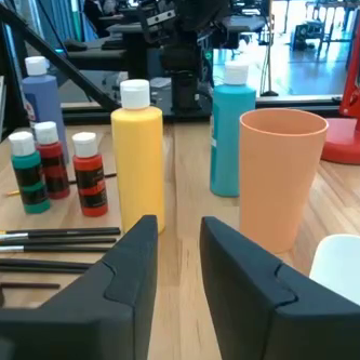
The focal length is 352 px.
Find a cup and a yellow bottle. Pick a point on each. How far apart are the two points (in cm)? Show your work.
Cup: at (279, 171), depth ≈ 30.5 cm
Yellow bottle: at (136, 150), depth ≈ 33.3 cm
Difference across the image ≈ 12.7 cm
Depth difference = 33.3 - 30.5 = 2.8 cm
Straight-line distance = sqrt(difference across the image^2 + depth difference^2) = sqrt(12.7^2 + 2.8^2) = 13.0 cm
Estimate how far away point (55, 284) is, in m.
0.33
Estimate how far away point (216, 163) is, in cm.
44.2
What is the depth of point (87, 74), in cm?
131.0
